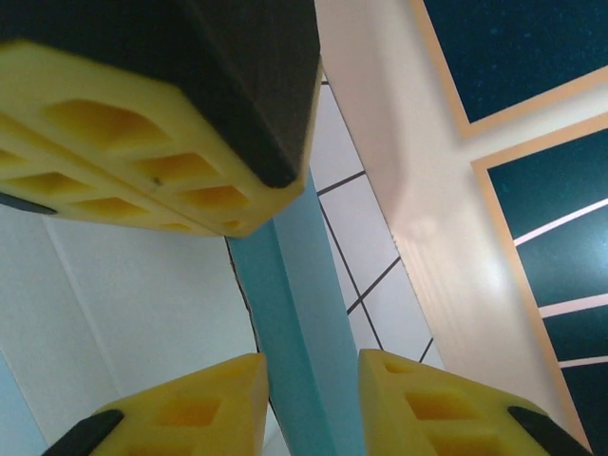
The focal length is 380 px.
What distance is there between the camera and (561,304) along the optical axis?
335 millimetres

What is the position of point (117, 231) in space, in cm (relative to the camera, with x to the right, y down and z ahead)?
(-9.4, 0.0, 18.9)

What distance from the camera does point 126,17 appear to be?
2.7 centimetres

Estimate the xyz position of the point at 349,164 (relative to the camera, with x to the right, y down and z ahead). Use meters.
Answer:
(0.046, -0.067, 0.376)

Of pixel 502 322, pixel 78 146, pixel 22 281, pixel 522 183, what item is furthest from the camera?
pixel 502 322

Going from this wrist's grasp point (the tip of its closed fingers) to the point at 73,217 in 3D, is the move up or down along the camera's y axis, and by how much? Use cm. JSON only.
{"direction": "up", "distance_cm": 3.7}

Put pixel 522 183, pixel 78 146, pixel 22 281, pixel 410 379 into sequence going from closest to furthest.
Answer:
pixel 78 146 → pixel 410 379 → pixel 22 281 → pixel 522 183

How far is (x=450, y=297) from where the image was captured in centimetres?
39.1

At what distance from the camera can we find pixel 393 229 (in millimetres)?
402

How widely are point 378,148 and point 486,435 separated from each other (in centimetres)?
34.9

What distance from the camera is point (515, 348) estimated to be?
37.0 cm

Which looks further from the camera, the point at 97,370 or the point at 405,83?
the point at 405,83

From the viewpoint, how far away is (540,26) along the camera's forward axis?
282 millimetres

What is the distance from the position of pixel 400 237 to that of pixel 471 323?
11.4 cm

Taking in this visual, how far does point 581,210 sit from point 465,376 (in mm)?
212

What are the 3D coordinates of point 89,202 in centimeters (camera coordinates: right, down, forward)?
(-4.0, -0.6, 7.0)

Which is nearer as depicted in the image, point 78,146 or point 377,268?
point 78,146

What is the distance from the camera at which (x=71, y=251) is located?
171 millimetres

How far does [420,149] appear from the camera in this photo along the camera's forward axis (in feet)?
1.181

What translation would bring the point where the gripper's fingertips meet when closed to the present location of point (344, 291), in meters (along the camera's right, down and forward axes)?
(0.032, 0.016, 0.225)

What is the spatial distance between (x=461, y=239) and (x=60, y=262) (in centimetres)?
33.0

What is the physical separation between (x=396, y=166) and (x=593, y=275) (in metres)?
0.194

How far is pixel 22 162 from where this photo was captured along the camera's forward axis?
4.9 centimetres

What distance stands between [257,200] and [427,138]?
0.328 metres

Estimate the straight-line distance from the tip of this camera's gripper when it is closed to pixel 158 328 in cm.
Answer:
12.6

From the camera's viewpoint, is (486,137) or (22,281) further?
(486,137)

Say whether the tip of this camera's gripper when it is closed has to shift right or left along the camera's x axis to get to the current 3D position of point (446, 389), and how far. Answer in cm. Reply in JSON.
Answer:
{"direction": "right", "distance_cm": 2.5}
